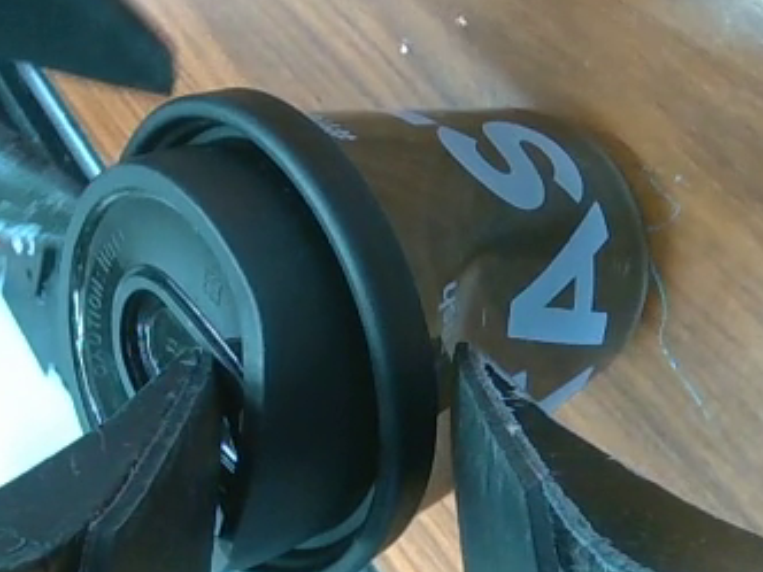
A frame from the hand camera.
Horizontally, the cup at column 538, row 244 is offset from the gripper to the right.
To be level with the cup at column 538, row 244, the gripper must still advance 23 millimeters.
